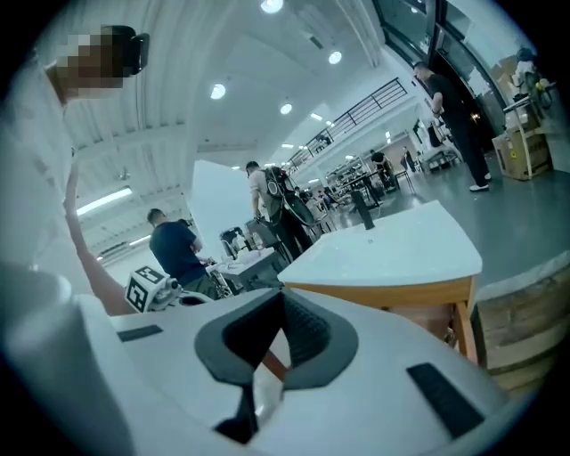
Which one is closer to the lens, point (269, 230) or point (370, 230), in this image?
A. point (370, 230)
B. point (269, 230)
Answer:
A. point (370, 230)
Which one is closer to the lens, point (381, 251) or point (194, 205), in this image?
A. point (194, 205)
B. point (381, 251)
Answer:
B. point (381, 251)
Which one is closer to the lens, point (201, 276) or point (191, 192), in this image?
A. point (201, 276)
B. point (191, 192)
Answer:
A. point (201, 276)
How far is point (301, 247) from me, looking through this camera?
A. 3.0 feet
B. 5.6 feet
Answer:
B. 5.6 feet
Estimate the true distance between point (269, 230) and point (301, 247).
A. 1.5 feet
B. 3.2 feet
Answer:
A. 1.5 feet
